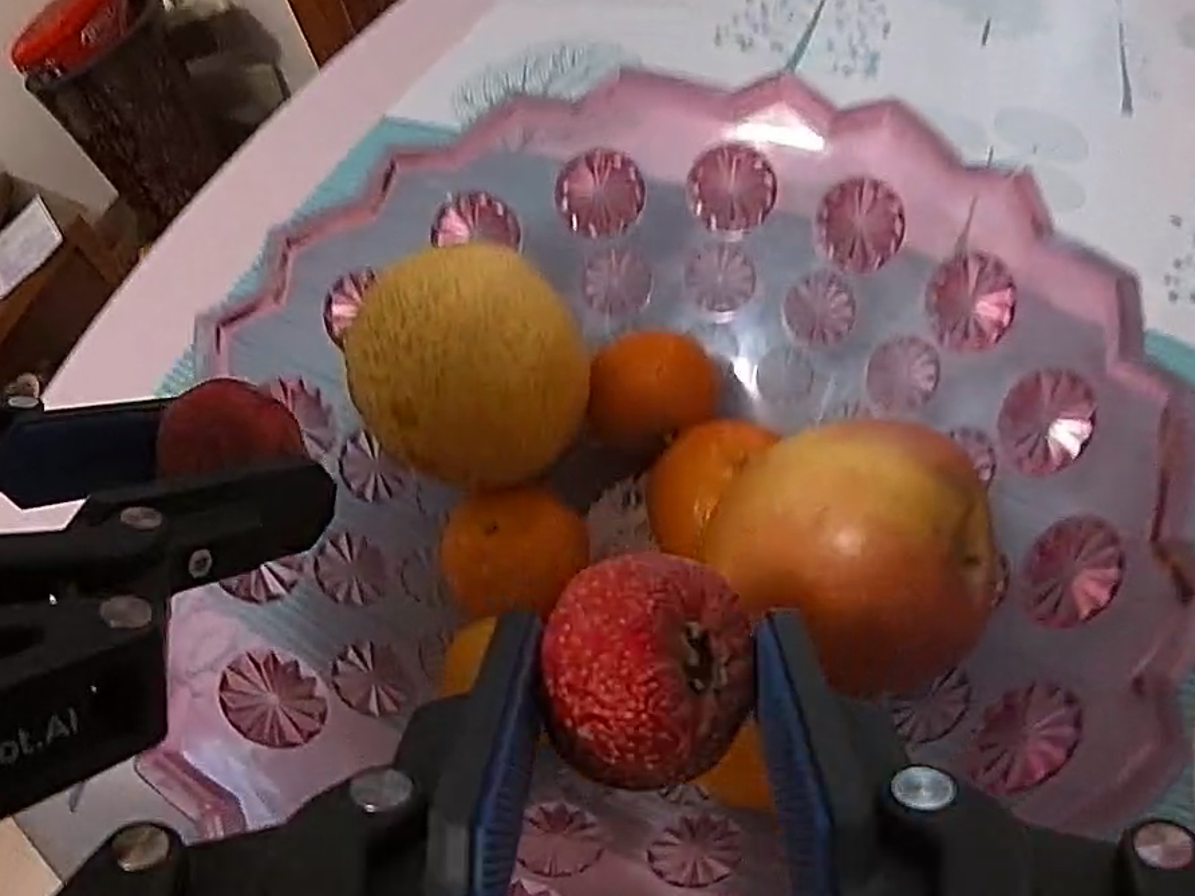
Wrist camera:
If a cursor that belongs on the apple at (851,555) sat on the yellow melon at (462,362) instead, which way would it be off, left or right?
Answer: Left.
Sliding the apple at (851,555) straight sideways in the image until it meets the yellow melon at (462,362), which direction would it travel: left or right?
Answer: Left.
In a re-render with exponential distance fog, which would show weaker contrast, the bright red bumpy fruit at (645,663) or the yellow melon at (462,362)?
Answer: The yellow melon.
